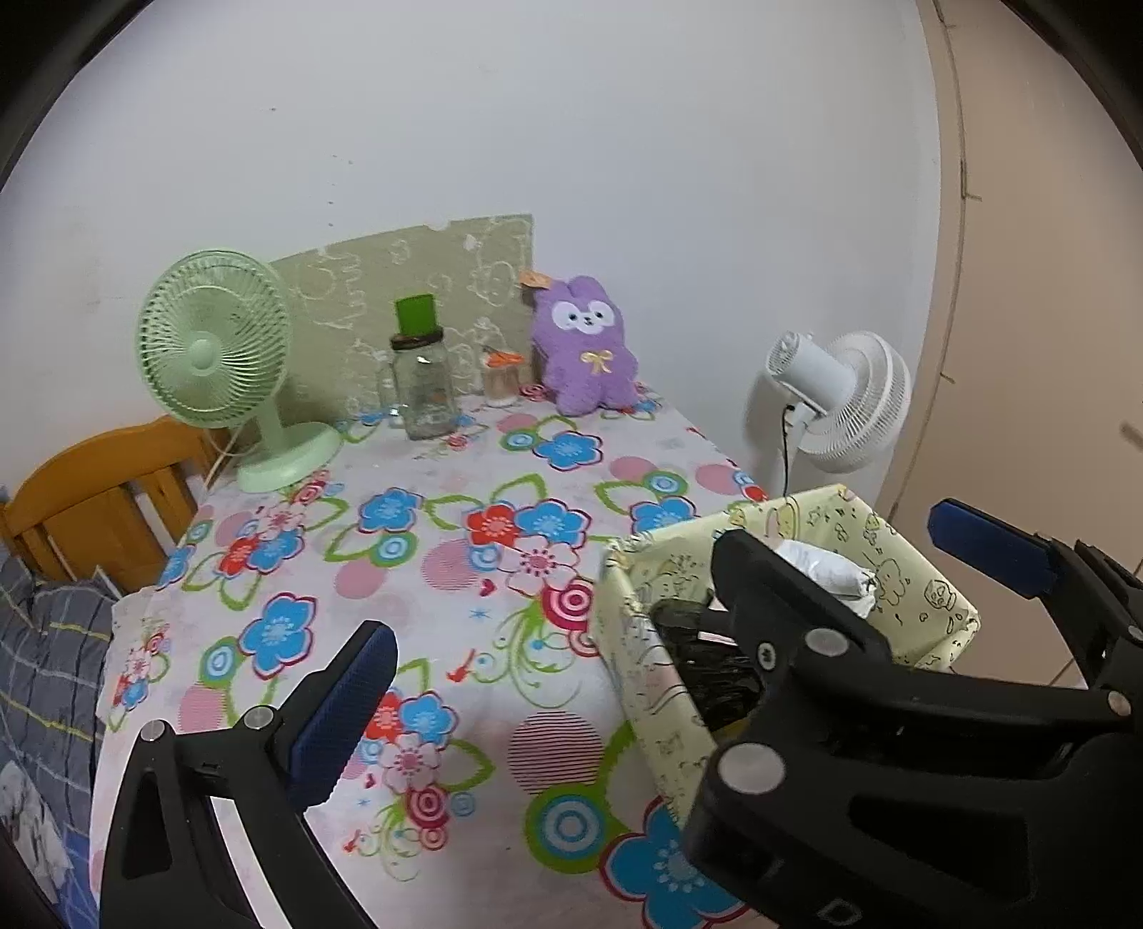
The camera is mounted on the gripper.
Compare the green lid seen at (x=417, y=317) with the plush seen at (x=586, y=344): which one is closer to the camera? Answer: The green lid sits closer.
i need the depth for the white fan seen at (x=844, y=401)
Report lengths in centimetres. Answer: Somewhere near 67.3 centimetres.
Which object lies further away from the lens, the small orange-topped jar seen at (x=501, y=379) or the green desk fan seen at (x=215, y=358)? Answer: The small orange-topped jar lies farther out.
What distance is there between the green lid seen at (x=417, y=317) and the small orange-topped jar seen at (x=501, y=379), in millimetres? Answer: Roughly 163 millimetres.
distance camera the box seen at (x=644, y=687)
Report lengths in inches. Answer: Maybe 7.5 inches.
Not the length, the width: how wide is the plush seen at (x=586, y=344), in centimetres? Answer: 12.5 centimetres or so.
